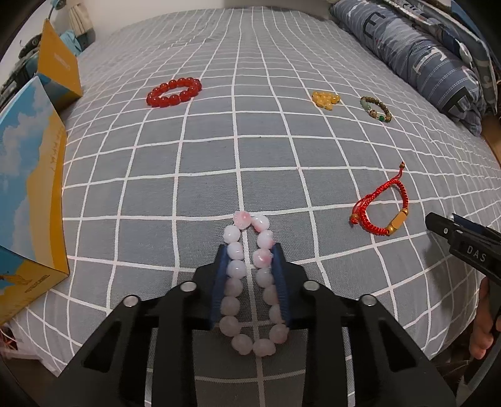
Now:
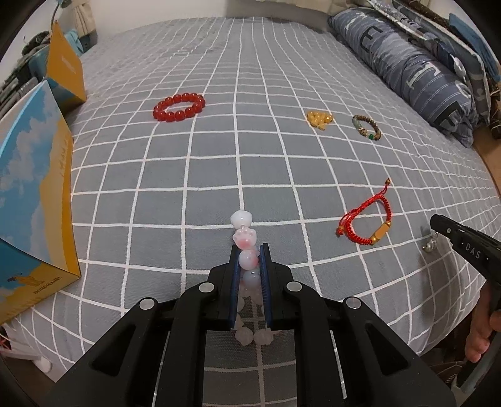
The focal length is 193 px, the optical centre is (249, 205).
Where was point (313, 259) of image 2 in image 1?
[321, 253]
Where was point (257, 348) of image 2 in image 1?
[256, 359]
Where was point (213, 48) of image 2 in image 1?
[211, 37]
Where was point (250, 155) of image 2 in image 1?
[250, 135]
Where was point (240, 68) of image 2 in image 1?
[239, 54]
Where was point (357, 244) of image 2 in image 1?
[372, 235]
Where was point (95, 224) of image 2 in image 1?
[83, 217]
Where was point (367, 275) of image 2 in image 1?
[384, 270]
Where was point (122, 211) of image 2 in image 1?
[110, 202]
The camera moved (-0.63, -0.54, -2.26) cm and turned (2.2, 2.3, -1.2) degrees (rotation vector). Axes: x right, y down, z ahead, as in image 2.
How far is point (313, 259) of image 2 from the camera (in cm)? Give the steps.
Match in image 1: (321, 253)
Lens distortion: too large to triangulate
Estimated depth: about 14.4 cm
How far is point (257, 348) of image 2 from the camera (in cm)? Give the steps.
Match in image 1: (256, 359)
Lens distortion: too large to triangulate
Estimated depth: about 10.3 cm
